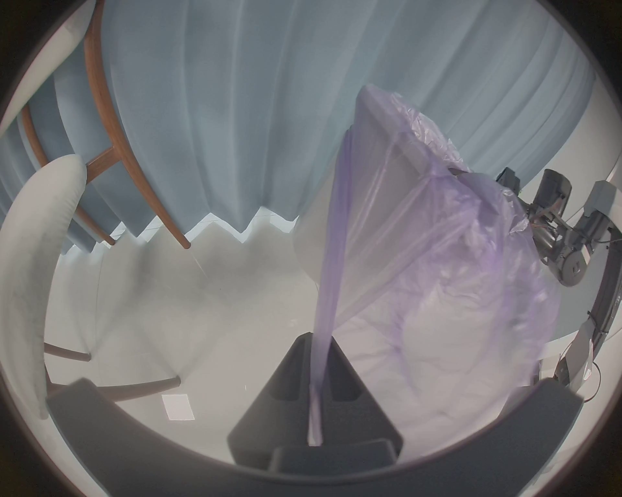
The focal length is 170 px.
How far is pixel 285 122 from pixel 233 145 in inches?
5.63

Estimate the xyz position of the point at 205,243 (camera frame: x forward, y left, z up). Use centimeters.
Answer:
(52.3, 36.5, 1.8)

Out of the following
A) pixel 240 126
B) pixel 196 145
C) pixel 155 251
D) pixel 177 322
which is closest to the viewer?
pixel 240 126

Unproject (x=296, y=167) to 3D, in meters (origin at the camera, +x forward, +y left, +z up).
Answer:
(0.420, 0.036, 0.219)

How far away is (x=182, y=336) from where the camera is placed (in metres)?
0.37

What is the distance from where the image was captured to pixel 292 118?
32.0 centimetres

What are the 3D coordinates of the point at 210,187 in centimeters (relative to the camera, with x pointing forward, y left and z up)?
(42.9, 29.4, 18.0)

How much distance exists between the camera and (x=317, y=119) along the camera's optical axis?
301mm

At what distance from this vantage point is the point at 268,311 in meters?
0.48

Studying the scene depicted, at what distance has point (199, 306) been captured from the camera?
0.43m

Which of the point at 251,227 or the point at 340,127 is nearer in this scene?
the point at 340,127

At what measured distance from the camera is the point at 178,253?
0.48 meters

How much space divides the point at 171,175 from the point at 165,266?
30.1 cm

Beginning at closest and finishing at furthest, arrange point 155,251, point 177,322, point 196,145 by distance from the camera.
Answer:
point 196,145 → point 177,322 → point 155,251

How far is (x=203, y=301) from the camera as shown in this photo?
43.8 cm

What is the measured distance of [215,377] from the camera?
1.143 ft

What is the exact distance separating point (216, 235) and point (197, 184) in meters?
0.19

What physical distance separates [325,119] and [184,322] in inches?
24.92

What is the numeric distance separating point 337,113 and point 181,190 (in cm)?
44.5

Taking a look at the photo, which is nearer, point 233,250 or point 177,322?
point 177,322

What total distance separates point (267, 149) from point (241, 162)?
4.66 inches

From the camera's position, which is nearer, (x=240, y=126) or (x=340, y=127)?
(x=240, y=126)

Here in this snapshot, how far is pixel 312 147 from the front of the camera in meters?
0.36
